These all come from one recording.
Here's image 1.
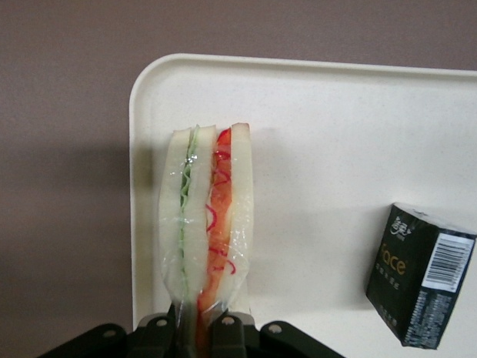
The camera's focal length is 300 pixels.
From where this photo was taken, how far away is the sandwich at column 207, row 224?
approximately 5.1 inches

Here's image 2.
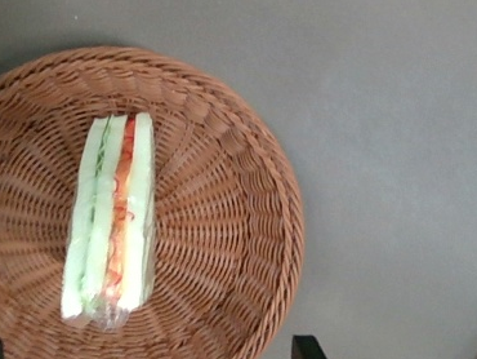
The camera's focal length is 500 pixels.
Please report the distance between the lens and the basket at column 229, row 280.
approximately 17.2 inches

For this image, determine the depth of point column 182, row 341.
approximately 17.4 inches

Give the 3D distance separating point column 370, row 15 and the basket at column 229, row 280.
approximately 10.0 inches

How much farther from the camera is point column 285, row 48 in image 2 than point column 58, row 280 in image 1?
7.4 inches

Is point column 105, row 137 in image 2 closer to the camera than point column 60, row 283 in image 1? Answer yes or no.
no

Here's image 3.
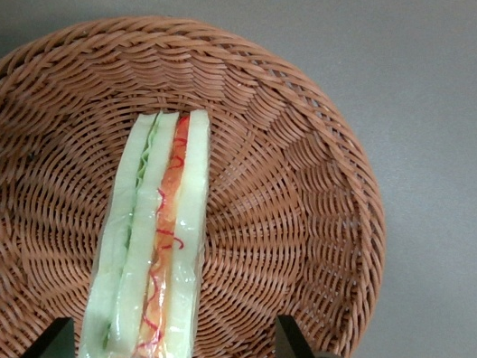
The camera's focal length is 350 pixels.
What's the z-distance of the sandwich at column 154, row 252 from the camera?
approximately 6.6 inches

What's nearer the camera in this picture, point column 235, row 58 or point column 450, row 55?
point column 235, row 58

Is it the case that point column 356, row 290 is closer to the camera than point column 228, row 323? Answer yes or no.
yes

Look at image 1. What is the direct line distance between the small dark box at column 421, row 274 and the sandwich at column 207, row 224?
approximately 5.2 inches

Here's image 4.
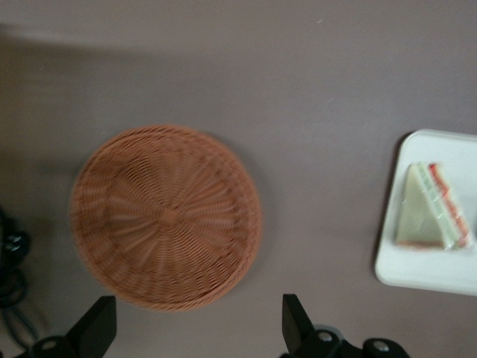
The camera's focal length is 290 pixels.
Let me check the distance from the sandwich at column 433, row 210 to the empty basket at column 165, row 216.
approximately 17.4 inches

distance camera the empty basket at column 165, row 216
approximately 18.9 inches

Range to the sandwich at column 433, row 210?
approximately 18.6 inches

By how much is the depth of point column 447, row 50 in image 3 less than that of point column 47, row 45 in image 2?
5.3 inches

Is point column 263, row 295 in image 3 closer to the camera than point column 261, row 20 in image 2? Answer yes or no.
yes

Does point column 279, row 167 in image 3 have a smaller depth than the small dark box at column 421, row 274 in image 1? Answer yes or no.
no

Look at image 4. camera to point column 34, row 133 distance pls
approximately 18.7 inches

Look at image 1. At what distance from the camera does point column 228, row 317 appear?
approximately 4.4 inches

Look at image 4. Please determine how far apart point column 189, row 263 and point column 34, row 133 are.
approximately 13.3 inches

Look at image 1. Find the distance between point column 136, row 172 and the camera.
approximately 8.1 inches

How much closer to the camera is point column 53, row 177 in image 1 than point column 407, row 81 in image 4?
9.7 inches

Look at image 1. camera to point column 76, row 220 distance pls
approximately 8.6 inches

